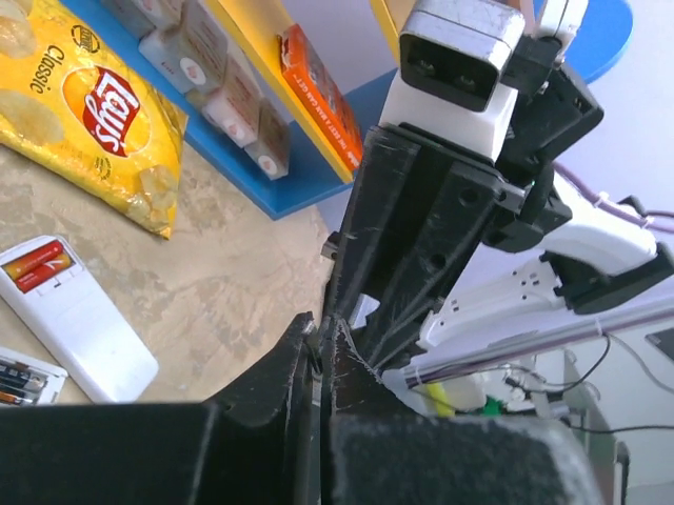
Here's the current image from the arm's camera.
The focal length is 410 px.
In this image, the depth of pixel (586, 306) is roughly 483 mm.
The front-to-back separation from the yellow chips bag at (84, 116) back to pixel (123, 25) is 99 mm.
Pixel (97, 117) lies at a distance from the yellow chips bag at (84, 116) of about 16 mm.
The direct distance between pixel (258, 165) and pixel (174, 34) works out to 216 mm.
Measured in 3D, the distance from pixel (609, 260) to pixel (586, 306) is 83 mm.
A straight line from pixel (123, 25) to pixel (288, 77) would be 185 mm long.
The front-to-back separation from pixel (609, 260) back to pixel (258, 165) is 203 mm.
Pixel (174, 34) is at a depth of 447 mm.
